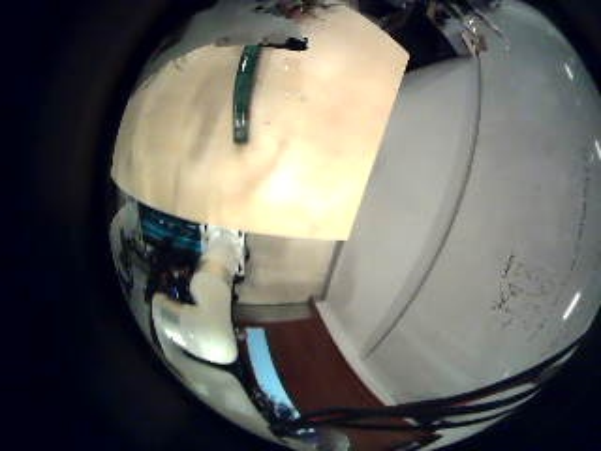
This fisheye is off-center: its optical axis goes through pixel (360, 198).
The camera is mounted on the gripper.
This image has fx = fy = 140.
<question>What distance is point 374,312 from the camera at?</question>
<answer>around 32.9 inches</answer>
<question>What is the depth value of point 354,280?</question>
<answer>around 42.0 inches</answer>
<question>So how far away from us is point 419,168 in this picture?</question>
<answer>around 32.1 inches</answer>
<question>Point 354,280 to point 340,220, how far?</question>
<answer>around 34.7 inches</answer>
<question>So how far away from us is point 340,220 in this picture?</question>
<answer>around 17.0 inches</answer>
